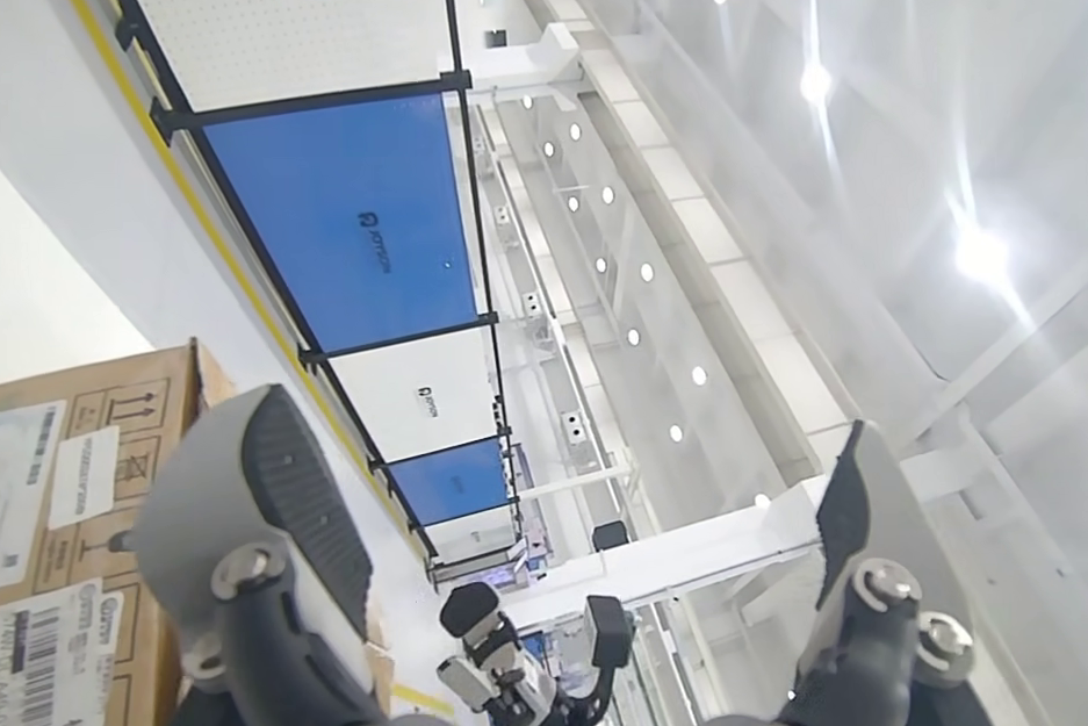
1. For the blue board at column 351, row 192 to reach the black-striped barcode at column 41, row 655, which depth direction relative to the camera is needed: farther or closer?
Closer.
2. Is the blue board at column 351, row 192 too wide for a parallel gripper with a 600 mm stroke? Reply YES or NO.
YES.
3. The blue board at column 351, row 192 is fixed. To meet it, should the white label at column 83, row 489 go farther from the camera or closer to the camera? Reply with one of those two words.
Farther.
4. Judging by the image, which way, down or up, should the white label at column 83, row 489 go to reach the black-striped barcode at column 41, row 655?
Down.
